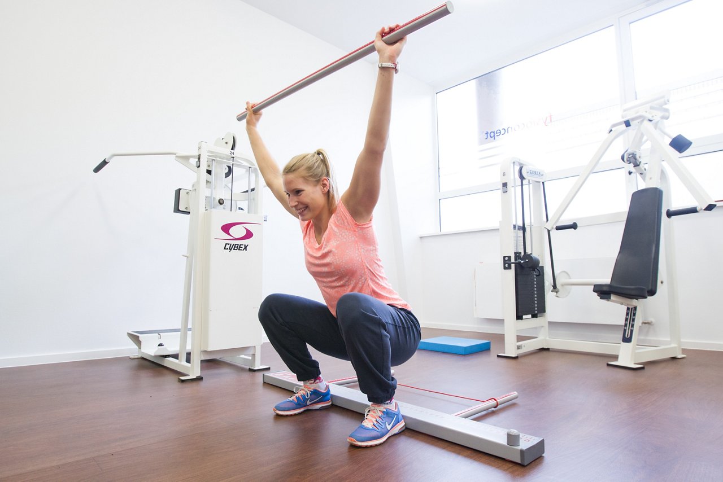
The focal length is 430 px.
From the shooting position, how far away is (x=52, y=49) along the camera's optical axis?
8.80ft

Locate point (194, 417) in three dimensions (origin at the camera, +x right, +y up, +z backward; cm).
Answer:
(-57, -61, -147)

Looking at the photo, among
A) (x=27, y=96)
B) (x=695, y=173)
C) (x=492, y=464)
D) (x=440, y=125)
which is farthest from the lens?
(x=440, y=125)

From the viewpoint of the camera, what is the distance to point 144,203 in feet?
9.77

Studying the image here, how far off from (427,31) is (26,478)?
13.7 ft

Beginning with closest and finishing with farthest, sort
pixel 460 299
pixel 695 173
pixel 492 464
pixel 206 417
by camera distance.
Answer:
1. pixel 492 464
2. pixel 206 417
3. pixel 695 173
4. pixel 460 299

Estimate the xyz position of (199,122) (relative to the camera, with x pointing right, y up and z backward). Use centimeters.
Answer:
(-124, 90, -328)

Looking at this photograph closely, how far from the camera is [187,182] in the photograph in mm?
3189

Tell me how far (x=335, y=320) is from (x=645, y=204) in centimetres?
206

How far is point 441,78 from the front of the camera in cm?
492

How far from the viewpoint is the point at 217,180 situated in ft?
7.95

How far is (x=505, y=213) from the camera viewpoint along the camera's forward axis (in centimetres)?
276

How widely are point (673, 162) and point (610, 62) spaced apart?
1750mm

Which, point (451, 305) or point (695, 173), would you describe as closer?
point (695, 173)

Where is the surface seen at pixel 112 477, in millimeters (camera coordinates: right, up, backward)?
(-584, -553, -1007)

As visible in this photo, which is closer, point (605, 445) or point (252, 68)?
point (605, 445)

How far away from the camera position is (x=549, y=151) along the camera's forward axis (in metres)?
4.01

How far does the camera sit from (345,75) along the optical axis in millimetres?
4383

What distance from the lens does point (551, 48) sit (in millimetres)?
4125

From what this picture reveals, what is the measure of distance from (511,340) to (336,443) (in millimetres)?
1749

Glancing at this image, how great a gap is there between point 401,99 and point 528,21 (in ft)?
4.69

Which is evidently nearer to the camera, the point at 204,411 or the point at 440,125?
the point at 204,411

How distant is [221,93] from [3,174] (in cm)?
155
